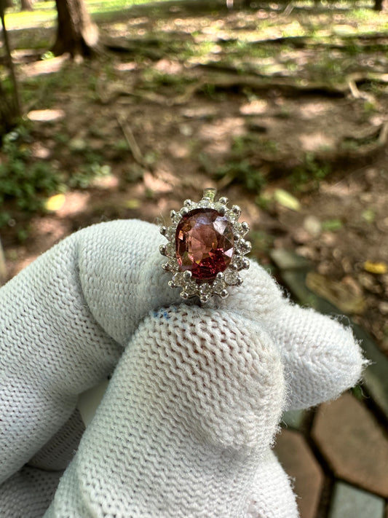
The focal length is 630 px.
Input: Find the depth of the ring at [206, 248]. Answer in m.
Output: roughly 0.077 m
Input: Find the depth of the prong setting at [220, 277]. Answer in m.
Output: roughly 0.075 m
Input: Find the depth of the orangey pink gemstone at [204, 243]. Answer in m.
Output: roughly 0.077 m
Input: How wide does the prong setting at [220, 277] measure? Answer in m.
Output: roughly 0.011 m
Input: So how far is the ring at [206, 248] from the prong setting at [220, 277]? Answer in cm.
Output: roughly 0.4 cm
